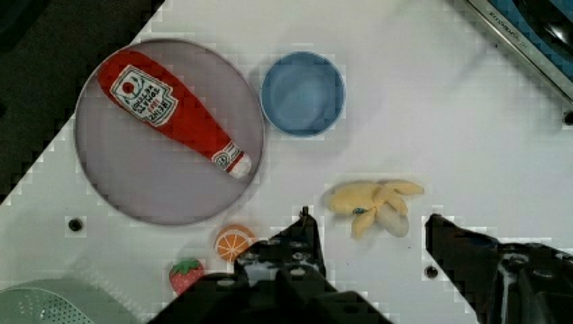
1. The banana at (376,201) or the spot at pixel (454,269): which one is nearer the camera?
The closer one is the spot at pixel (454,269).
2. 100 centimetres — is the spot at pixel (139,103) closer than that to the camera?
yes
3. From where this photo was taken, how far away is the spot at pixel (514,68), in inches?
About 23 inches.
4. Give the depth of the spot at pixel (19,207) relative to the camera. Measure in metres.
The camera is 0.58 metres from the spot at pixel (19,207).
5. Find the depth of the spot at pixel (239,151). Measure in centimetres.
Looks like 56 centimetres.
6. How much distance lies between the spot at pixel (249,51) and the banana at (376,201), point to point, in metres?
About 0.27 metres, straight-line.
